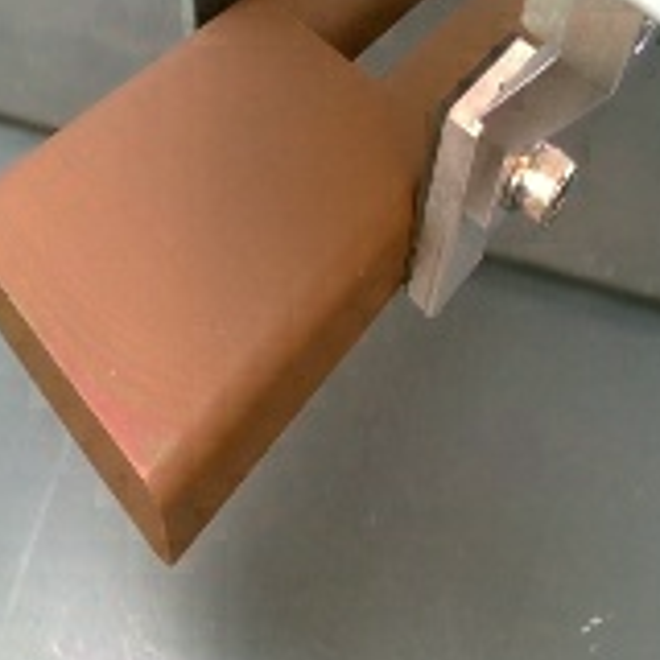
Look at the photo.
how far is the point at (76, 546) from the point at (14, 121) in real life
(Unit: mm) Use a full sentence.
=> The straight-line distance between the point at (14, 121) and the point at (76, 546) is 171 mm.
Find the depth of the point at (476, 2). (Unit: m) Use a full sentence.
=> Along the camera's viewing axis, the point at (476, 2) is 0.157 m out.
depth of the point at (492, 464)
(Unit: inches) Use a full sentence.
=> Looking through the camera, the point at (492, 464) is about 10.1 in away.
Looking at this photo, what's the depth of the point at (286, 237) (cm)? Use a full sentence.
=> Relative to the camera, the point at (286, 237) sits at a depth of 11.5 cm.
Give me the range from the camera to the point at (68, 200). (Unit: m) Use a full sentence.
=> From where the picture was taken, the point at (68, 200) is about 0.112 m away.
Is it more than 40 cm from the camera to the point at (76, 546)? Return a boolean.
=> false
